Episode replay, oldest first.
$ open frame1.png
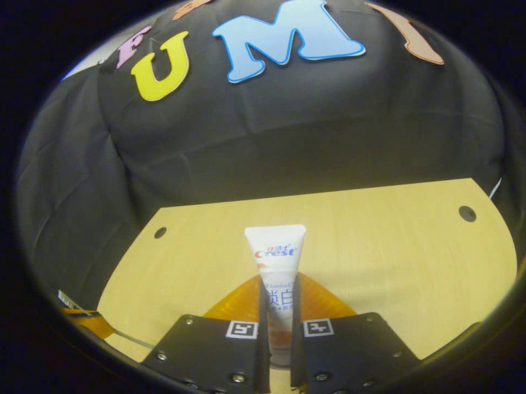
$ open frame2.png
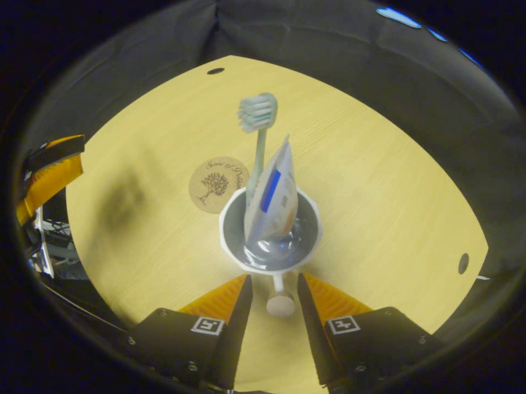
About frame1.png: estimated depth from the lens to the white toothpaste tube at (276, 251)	11.3 cm
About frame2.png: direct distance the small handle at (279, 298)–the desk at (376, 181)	23.1 cm
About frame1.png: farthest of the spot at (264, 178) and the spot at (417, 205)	the spot at (264, 178)
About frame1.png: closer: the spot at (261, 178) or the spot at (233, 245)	the spot at (233, 245)
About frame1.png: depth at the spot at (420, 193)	32.3 cm
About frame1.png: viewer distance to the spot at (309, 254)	31.5 cm
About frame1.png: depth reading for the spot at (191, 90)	42.1 cm
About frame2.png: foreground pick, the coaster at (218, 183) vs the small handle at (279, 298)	the small handle
